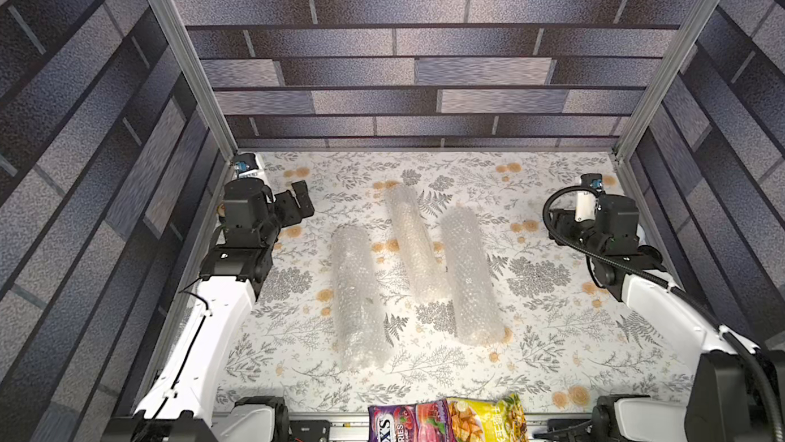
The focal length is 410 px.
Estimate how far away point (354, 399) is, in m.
0.808
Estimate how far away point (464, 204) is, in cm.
111.2
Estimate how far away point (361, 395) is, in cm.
80.8
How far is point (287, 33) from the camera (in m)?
0.986
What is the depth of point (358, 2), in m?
0.935
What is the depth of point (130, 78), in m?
0.823
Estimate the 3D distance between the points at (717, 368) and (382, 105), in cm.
93.2
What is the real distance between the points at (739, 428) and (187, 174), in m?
1.136
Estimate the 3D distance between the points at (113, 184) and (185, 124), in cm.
30.8
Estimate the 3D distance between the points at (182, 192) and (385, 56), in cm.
60.9
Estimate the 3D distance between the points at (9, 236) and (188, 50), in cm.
57.4
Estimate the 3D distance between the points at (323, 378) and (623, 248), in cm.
62.0
